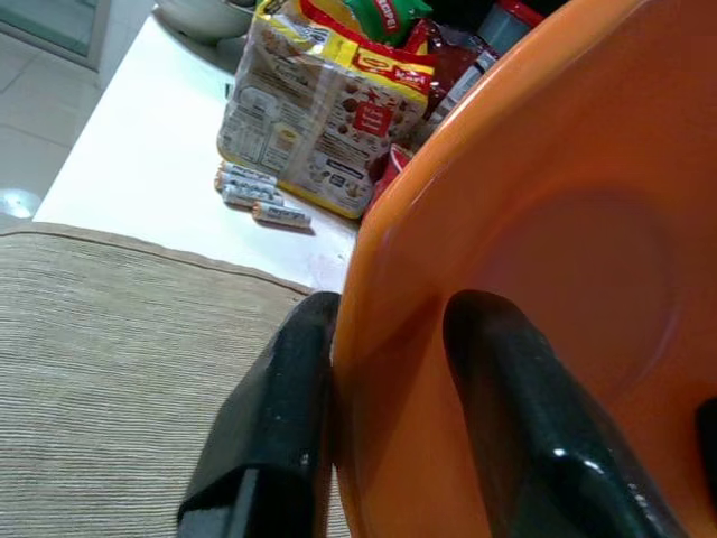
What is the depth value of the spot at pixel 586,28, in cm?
The spot at pixel 586,28 sits about 6.8 cm away.
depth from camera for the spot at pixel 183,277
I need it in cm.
26.9 cm or so.
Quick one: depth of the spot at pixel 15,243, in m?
About 0.235 m from the camera.
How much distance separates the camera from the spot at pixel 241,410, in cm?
Looks like 6.3 cm.
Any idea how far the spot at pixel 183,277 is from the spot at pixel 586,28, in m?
About 0.248 m apart.
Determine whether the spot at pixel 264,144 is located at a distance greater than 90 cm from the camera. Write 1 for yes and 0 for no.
0
